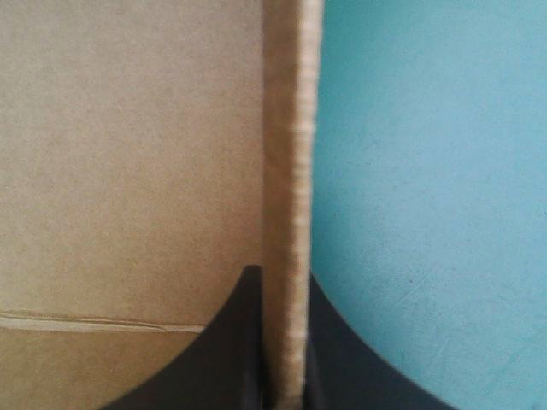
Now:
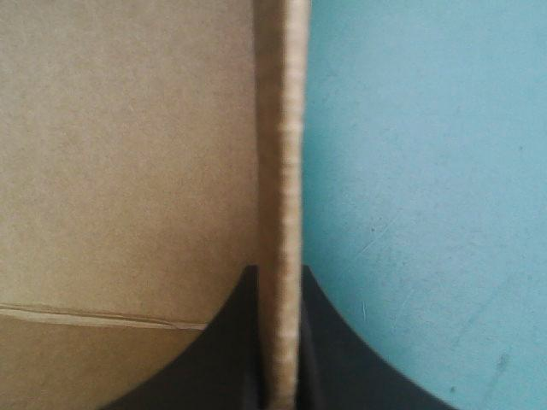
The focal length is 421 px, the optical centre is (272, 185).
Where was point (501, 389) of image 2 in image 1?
out of view
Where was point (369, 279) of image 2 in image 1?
[407, 326]
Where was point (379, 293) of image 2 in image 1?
[416, 340]
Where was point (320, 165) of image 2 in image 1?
[363, 220]
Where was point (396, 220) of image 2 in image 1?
[432, 273]
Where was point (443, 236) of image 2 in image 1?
[475, 290]
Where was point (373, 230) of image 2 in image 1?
[411, 281]
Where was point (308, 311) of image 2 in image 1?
on the gripper
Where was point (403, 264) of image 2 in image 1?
[439, 314]
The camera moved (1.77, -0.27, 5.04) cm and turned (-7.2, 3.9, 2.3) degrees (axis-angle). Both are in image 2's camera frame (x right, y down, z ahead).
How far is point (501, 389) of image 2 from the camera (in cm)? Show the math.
In image 1: out of view, so can't triangulate
Estimated depth ≈ 28.2 cm
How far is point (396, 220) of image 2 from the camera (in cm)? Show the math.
In image 1: (432, 273)
Lens distortion: small
Corrected for the turn = (432, 273) rotated by (7.2, -3.9, -2.3) degrees = (400, 212)
Parallax in y = 212 - 220 = -8 px, too small to triangulate
Estimated depth ≈ 30.4 cm
